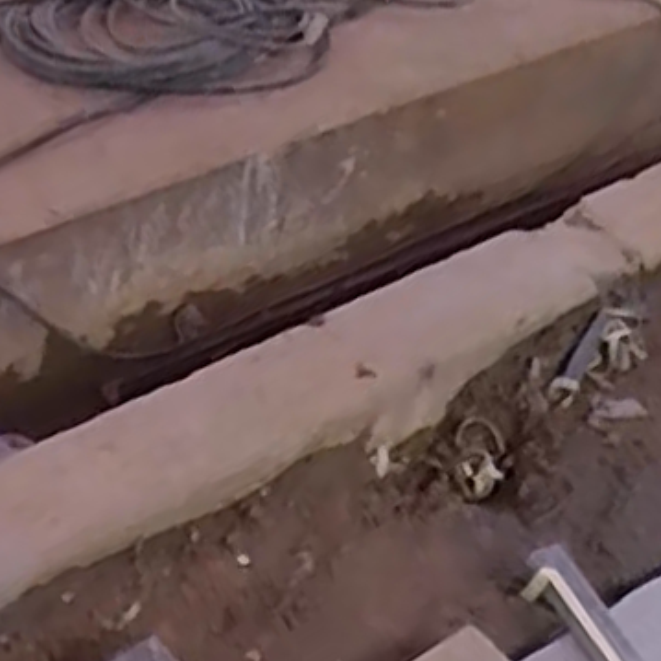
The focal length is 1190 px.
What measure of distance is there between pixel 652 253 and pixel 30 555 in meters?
0.739

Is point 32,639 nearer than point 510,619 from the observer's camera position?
Yes

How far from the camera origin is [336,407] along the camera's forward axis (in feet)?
3.335

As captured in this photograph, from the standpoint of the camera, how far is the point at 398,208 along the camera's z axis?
63.33 inches

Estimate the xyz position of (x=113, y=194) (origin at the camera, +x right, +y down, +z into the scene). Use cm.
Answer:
(-23.7, -14.8, 129.3)

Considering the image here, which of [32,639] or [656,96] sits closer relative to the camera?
[32,639]

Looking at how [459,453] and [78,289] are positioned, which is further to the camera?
[78,289]

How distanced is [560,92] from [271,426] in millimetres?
872

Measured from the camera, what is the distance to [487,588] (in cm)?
94.1

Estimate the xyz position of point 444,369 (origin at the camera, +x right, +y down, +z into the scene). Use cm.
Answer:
(10.6, 3.6, 110.9)

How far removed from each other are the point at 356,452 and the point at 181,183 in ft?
1.350

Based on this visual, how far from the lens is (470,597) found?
3.055 ft

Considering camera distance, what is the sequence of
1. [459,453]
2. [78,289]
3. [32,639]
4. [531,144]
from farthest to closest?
[531,144] → [78,289] → [459,453] → [32,639]

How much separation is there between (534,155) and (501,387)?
0.671 meters

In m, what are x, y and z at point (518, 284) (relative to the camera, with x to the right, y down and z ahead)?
(0.185, -0.045, 1.184)

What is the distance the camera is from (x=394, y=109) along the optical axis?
1487mm

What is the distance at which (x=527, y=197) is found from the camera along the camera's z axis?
1.759 metres

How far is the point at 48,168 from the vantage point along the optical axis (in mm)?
1272

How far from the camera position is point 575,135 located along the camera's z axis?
1.749 m

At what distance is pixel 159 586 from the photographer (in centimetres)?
89.4

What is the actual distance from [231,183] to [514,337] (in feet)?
1.330

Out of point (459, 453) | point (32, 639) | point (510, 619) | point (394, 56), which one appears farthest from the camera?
point (394, 56)

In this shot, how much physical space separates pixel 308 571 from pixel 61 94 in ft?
2.289
